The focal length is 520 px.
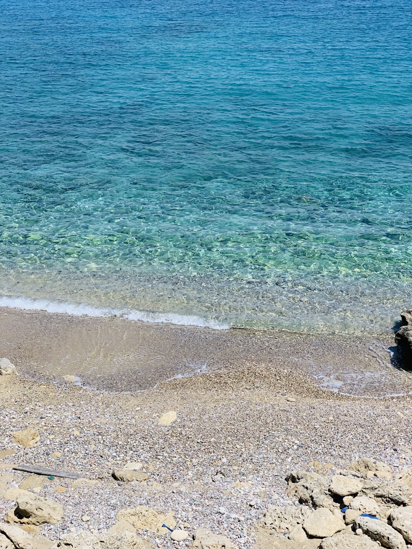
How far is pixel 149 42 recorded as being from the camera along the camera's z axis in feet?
125

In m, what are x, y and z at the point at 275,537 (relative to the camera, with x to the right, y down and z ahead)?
(0.81, 3.05, 6.04)

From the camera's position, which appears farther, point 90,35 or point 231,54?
point 90,35

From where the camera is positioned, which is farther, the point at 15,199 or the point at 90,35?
the point at 90,35

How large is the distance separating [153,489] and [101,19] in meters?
47.9

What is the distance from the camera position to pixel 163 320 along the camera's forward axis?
475 inches

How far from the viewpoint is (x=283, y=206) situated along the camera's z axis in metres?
17.5

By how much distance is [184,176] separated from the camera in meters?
19.8

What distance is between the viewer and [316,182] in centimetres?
1908

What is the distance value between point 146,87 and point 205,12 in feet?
74.0

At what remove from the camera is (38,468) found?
7262 mm

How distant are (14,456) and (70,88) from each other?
26.1 m

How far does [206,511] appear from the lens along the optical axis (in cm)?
644

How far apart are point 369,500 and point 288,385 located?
3.56 m

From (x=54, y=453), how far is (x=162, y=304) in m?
5.45

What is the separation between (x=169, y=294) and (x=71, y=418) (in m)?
5.02

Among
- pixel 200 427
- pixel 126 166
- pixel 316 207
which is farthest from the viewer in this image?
pixel 126 166

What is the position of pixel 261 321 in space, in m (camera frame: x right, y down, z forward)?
(1.27, 1.07, 11.90)

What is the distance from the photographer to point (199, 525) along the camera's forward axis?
622cm

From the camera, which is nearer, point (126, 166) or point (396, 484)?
point (396, 484)

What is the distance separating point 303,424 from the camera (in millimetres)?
8266

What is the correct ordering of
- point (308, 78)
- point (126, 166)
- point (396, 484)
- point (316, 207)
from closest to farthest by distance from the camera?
point (396, 484) → point (316, 207) → point (126, 166) → point (308, 78)

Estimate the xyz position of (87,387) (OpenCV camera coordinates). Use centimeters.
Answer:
(-222, 212, 980)
